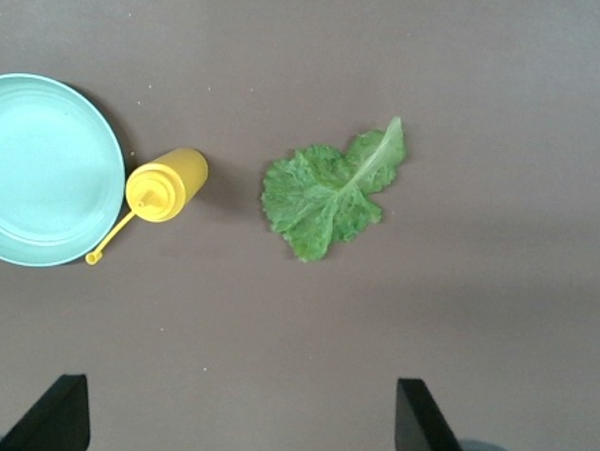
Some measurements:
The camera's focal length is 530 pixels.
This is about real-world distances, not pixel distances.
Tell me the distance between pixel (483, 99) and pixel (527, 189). 0.107 m
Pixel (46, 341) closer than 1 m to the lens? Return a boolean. True
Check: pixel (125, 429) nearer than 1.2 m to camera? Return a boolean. True
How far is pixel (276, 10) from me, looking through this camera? 0.508 m
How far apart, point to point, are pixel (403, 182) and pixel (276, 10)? 0.218 m
